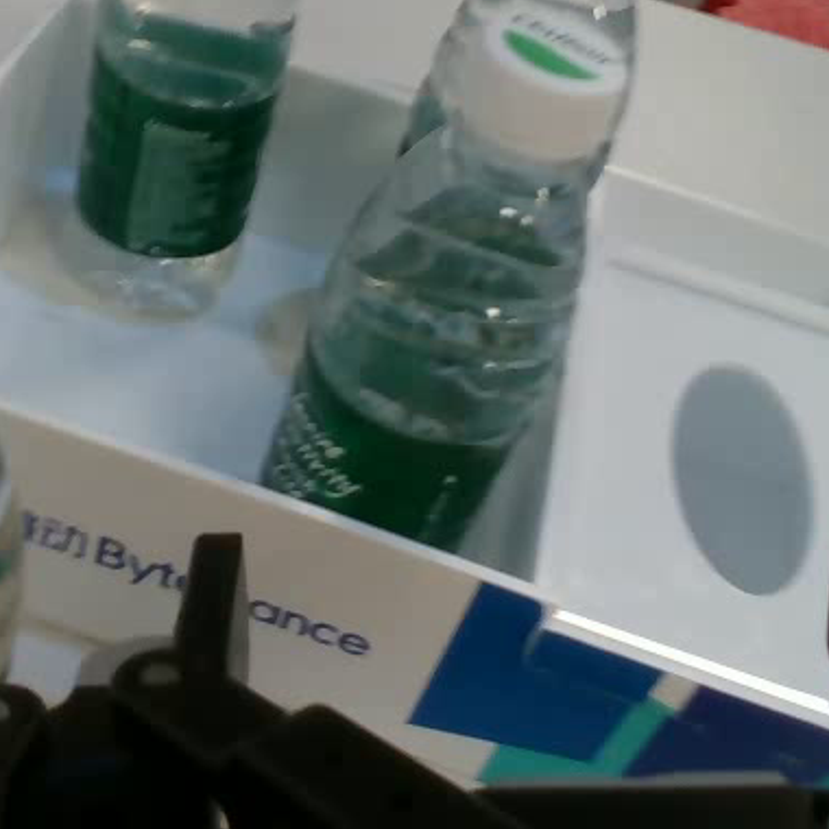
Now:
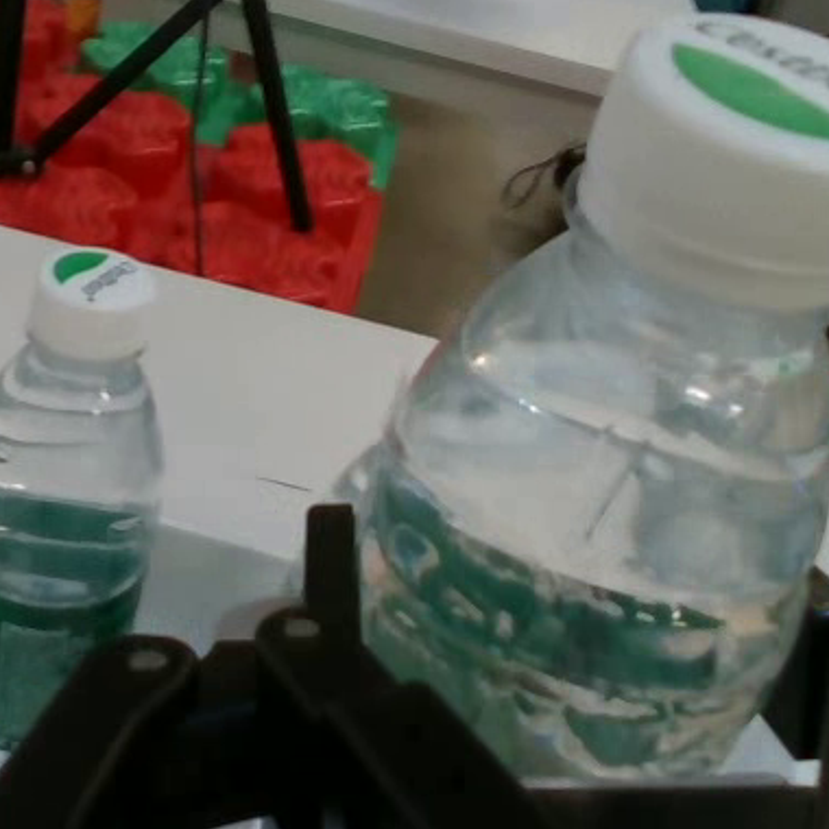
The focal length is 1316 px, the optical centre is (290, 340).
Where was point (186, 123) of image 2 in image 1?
out of view
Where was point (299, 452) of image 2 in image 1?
[406, 54]
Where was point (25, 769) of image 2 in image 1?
on the gripper
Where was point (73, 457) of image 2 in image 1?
out of view
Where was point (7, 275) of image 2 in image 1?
out of view
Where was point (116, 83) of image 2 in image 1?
out of view
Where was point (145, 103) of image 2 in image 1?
out of view
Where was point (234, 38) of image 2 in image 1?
out of view
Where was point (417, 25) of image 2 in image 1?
out of view
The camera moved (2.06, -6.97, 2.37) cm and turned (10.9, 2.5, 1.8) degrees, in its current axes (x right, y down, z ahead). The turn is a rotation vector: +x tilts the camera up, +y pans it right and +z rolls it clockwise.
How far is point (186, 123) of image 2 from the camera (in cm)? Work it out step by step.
Same point in image 1: out of view, so can't triangulate
Depth by eye ≈ 102.1 cm
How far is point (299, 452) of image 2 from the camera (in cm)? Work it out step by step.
Same point in image 1: (406, 54)
Lens distortion: small
Corrected for the turn = (406, 54) rotated by (-10.9, -2.5, -1.8) degrees = (341, 307)
Shift in y = 307 - 452 = -145 px
Pixels from centre = 307 - 340 = -33 px
Depth = (focal length × move down - pixels from centre × move ahead) / shift = (1316 × (-6.97) - (-33) × 2.37) / (-145) = (-9172.52 - (-78.21)) / (-145) = -9094.31 / (-145) = 62.7 cm
